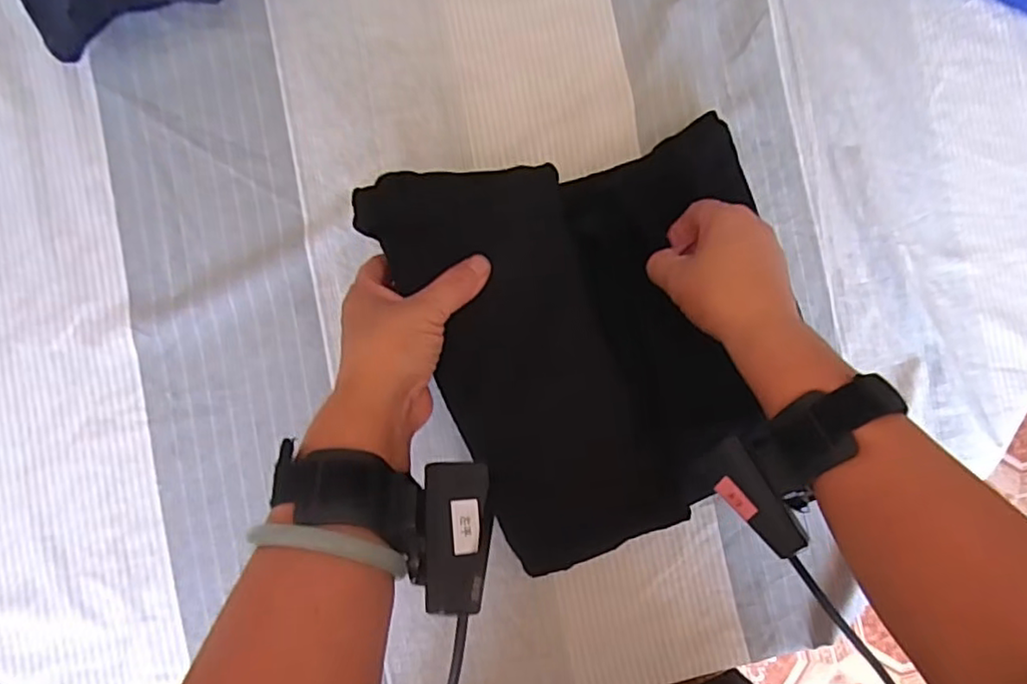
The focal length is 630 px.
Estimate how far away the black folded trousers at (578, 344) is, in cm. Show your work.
Edges: (401, 172), (564, 571)
Real size: about 26.3 cm
Apparent size = sqrt((564 - 401)^2 + (571 - 172)^2) = 431 px
Depth = focal length * real size / apparent size = 630 * 26.3 / 431 = 38.4 cm
